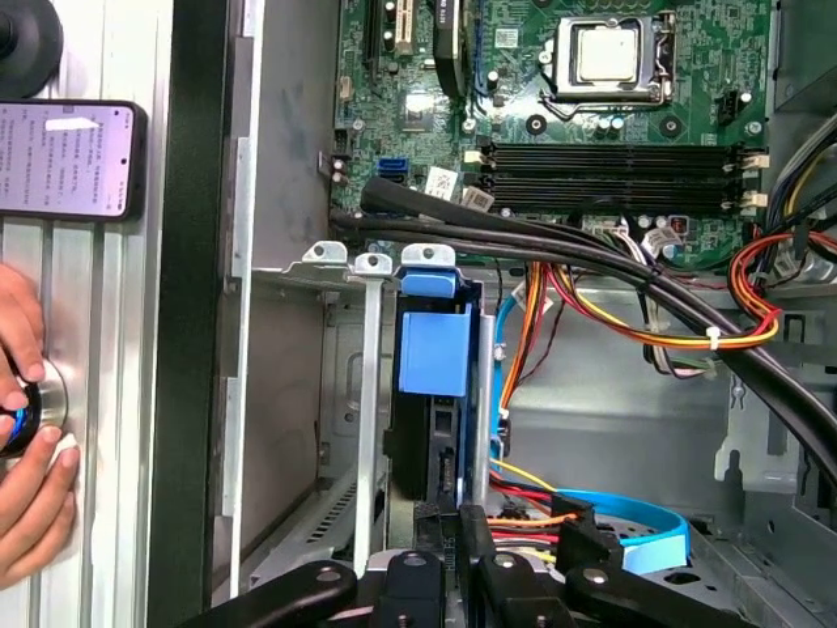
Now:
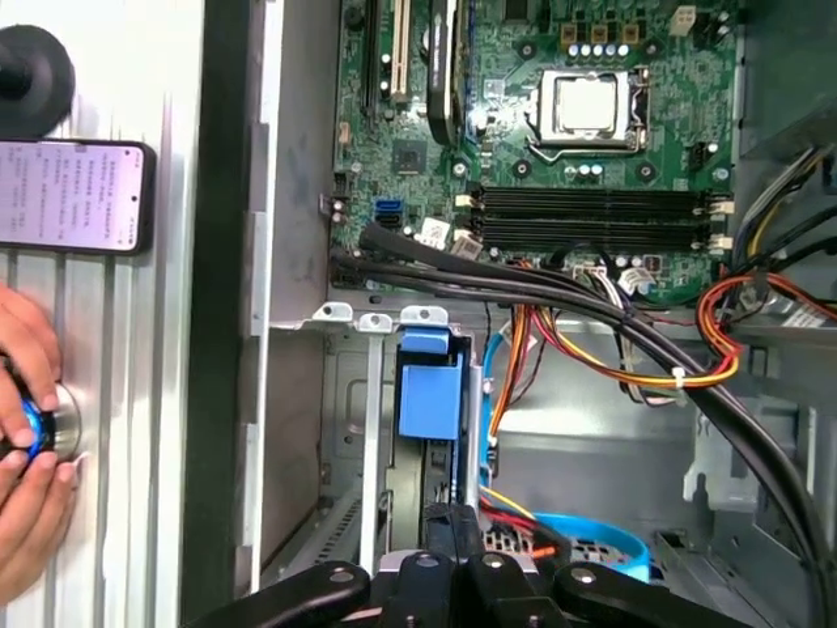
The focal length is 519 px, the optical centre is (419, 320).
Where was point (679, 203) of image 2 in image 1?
[707, 159]
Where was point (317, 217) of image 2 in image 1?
[315, 176]
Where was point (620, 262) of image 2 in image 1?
[643, 223]
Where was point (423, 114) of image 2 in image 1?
[429, 66]
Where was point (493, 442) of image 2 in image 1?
[505, 415]
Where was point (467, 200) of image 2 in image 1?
[477, 157]
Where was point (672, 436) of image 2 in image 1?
[699, 415]
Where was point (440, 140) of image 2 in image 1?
[448, 91]
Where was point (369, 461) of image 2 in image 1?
[365, 422]
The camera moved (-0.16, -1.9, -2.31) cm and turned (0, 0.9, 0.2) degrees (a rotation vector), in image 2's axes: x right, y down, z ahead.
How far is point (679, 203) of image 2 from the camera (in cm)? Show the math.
Match in image 1: (707, 159)
Lens distortion: small
With the camera's turn undone = (707, 159) rotated by (0, -0.9, -0.2) degrees = (696, 159)
Disparity in y = 159 - 203 = -44 px
Pixels from centre = 159 - 320 = -161 px
Depth = (focal length · move down - pixels from centre · move ahead) / disparity = (519 · (-1.9) - (-161) · (-2.31)) / (-44) = (-986.1 - 371.91) / (-44) = -1358.01 / (-44) = 30.9 cm
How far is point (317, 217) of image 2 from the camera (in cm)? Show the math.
Match in image 1: (315, 176)
Lens distortion: small
With the camera's turn undone = (315, 176) rotated by (0, -0.9, -0.2) degrees = (306, 176)
Disparity in y = 176 - 217 = -41 px
Pixels from centre = 176 - 320 = -144 px
Depth = (focal length · move down - pixels from centre · move ahead) / disparity = (519 · (-1.9) - (-144) · (-2.31)) / (-41) = (-986.1 - 332.64) / (-41) = -1318.74 / (-41) = 32.2 cm
